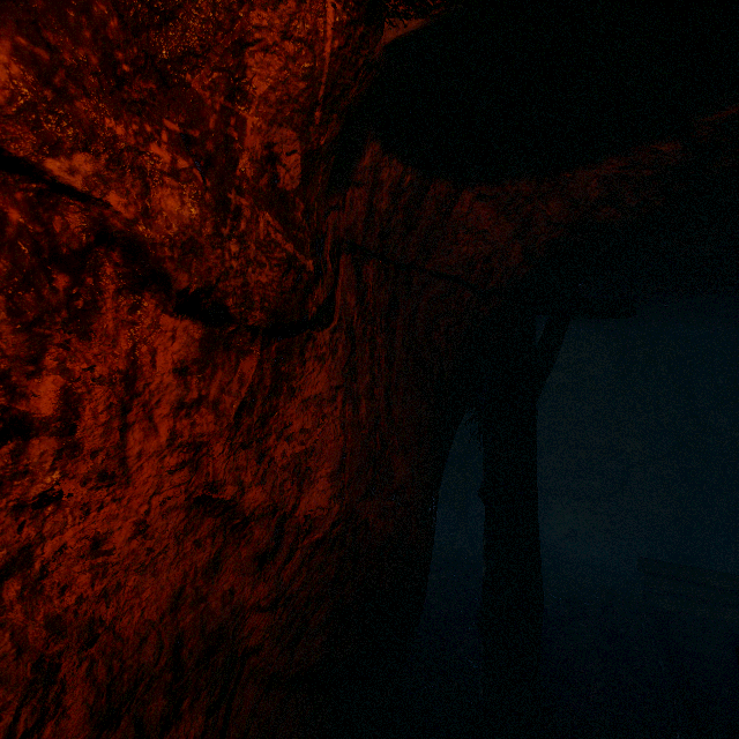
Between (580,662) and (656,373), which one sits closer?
(580,662)

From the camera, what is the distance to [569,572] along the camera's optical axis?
23.2 ft

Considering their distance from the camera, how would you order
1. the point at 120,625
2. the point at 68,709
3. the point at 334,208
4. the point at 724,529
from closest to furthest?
1. the point at 68,709
2. the point at 120,625
3. the point at 334,208
4. the point at 724,529

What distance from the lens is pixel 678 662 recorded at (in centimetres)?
414

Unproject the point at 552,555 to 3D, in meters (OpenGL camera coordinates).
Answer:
(3.79, -3.86, -7.65)

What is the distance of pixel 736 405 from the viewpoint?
6773 millimetres

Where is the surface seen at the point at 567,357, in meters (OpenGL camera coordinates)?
(4.20, 0.26, -7.83)

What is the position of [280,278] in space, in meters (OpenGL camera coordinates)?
(-0.33, 0.34, -1.37)

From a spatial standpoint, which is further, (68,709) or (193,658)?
(193,658)

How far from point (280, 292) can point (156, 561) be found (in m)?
0.95

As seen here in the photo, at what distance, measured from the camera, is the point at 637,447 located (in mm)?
7172

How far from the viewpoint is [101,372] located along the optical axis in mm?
913

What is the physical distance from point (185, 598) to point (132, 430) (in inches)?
24.9

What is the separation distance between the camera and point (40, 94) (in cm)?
83

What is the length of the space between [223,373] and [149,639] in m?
0.81

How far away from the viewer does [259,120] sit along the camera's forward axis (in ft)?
3.82

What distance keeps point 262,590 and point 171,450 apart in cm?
80

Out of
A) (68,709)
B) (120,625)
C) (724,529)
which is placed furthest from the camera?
(724,529)

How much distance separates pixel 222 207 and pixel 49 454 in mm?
811

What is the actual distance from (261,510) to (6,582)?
2.51 ft

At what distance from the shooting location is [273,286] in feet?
4.40

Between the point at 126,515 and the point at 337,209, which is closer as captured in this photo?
the point at 126,515

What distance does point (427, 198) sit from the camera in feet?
7.51
